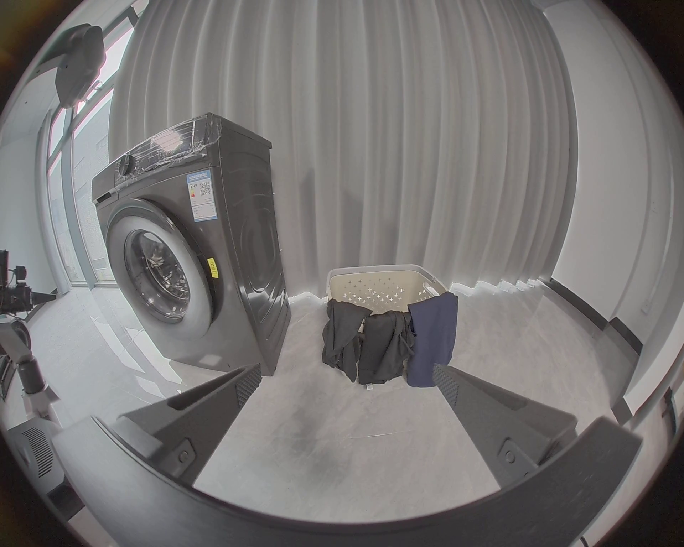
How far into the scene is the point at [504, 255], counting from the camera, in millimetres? Estimated at 1041 mm.
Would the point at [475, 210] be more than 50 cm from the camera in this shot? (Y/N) Y
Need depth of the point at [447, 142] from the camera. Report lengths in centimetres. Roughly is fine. 73 cm from the camera.
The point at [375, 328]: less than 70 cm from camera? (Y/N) Y
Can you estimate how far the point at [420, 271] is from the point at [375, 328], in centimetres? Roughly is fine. Close to 34 cm.
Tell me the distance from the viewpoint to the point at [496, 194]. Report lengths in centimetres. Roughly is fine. I'd say 85 cm.
